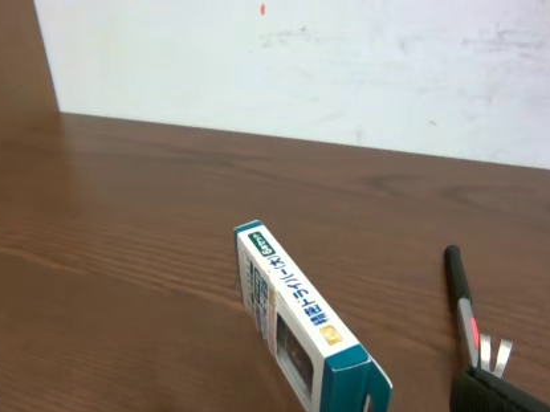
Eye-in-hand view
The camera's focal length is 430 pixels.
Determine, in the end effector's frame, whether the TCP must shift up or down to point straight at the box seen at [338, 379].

down

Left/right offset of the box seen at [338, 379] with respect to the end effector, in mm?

right: 50

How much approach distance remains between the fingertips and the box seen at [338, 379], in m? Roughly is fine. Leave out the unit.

0.09

